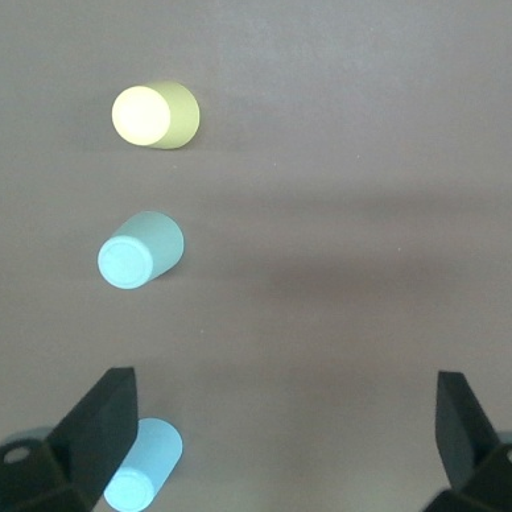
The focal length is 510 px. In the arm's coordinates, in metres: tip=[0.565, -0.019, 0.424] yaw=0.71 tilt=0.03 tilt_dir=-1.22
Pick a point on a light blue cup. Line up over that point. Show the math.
Light blue cup: pixel (147, 244)
Where the gripper would land: (315, 197)
Gap right in the picture ≈ -0.169 m
Gap up in the picture ≈ -0.038 m
Picture right, in the arm's axes = (cos(yaw), sin(yaw)) = (cos(0.71), sin(0.71)) = (0.758, 0.652)
Picture up, in the arm's axes = (-sin(yaw), cos(yaw)) = (-0.652, 0.758)
Move = gap right × picture right + gap up × picture up = -0.169 × (0.758, 0.652) + (-0.038) × (-0.652, 0.758) = (-0.103, -0.139) m
Goal = tip + move = (0.565, -0.019) + (-0.103, -0.139) = (0.462, -0.158) m
Distance to move = √((-0.103)² + (-0.139)²) = 0.173 m
Already lined up (within 0.02 m)? 0.173 ≥ 0.02, so no
